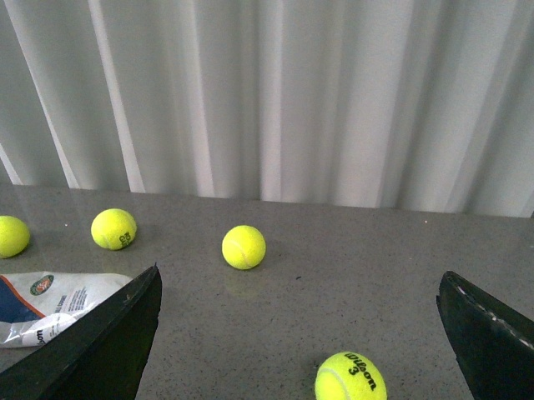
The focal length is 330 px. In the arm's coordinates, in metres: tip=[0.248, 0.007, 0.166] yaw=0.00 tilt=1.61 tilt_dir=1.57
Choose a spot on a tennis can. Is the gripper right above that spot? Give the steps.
Tennis can: pixel (49, 304)
Spot straight below the gripper: below the picture
Error right in the picture: about -0.270 m
Error up in the picture: about 0.209 m
Picture right, in the arm's axes = (cos(yaw), sin(yaw)) = (cos(0.00), sin(0.00)) = (1.000, 0.000)
Picture up, in the arm's axes = (-sin(yaw), cos(yaw)) = (0.000, 1.000)
Move = error right * picture right + error up * picture up = -0.270 * (1.000, 0.000) + 0.209 * (0.000, 1.000) = (-0.270, 0.209) m
New position = tip + move = (0.248, 0.007) + (-0.270, 0.209) = (-0.022, 0.216) m
Distance to move = sqrt((-0.270)^2 + 0.209^2) = 0.341 m
Lined up (within 0.02 m)? 0.341 >= 0.02, so no
